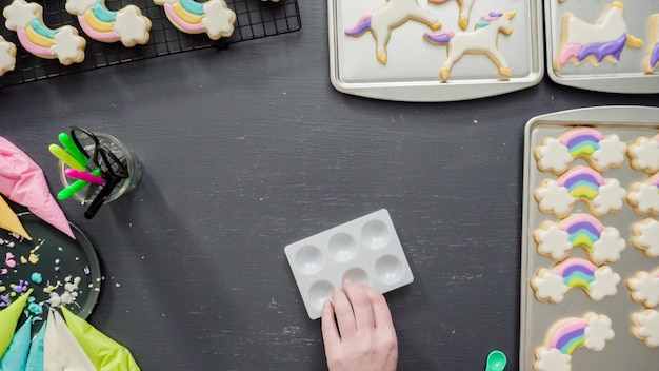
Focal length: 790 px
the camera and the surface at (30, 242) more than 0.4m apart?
Yes
